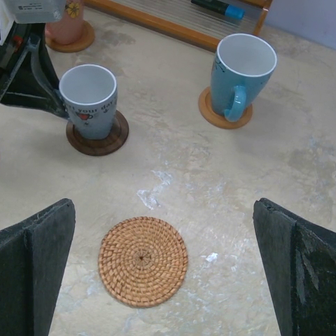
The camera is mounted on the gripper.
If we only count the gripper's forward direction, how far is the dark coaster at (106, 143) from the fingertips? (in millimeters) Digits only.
221
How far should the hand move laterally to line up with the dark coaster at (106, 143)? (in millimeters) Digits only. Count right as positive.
-84
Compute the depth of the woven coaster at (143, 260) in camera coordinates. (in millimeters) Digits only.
362
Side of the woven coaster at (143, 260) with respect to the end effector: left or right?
left
